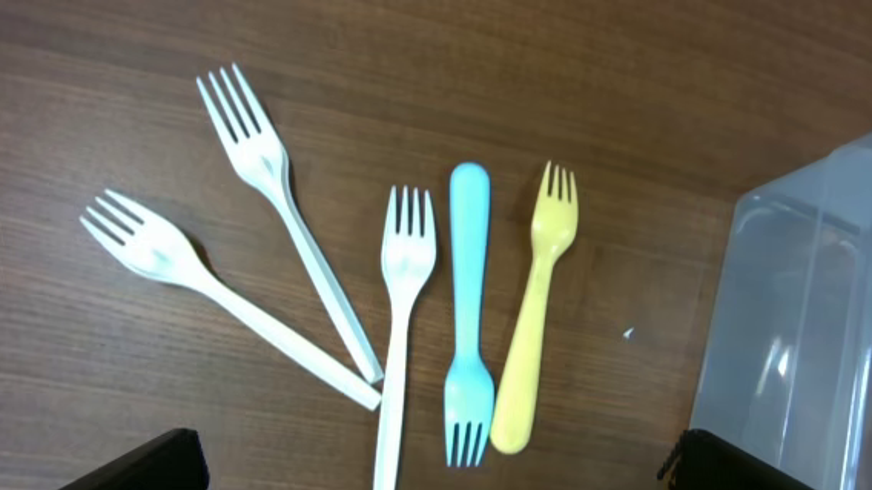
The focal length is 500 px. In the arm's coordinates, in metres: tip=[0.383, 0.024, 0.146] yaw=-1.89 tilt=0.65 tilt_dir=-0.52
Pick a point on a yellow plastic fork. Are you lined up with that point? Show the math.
Yellow plastic fork: at (556, 209)
Where the gripper would land if lowered vertically: (391, 401)
Offset right in the image ≈ 0.086 m
Offset up in the image ≈ 0.101 m
Image right, in the arm's axes = (cos(yaw), sin(yaw)) = (cos(-1.89), sin(-1.89)) = (-0.314, -0.949)
Image up, in the arm's axes = (-sin(yaw), cos(yaw)) = (0.949, -0.314)
Move = offset right * image right + offset up * image up = 0.086 * (-0.314, -0.949) + 0.101 * (0.949, -0.314) = (0.069, -0.113) m
Goal = tip + move = (0.383, 0.024) + (0.069, -0.113) = (0.452, -0.089) m
Distance to move = sqrt(0.069^2 + (-0.113)^2) = 0.132 m
Lined up (within 0.02 m)? 0.132 >= 0.02, so no
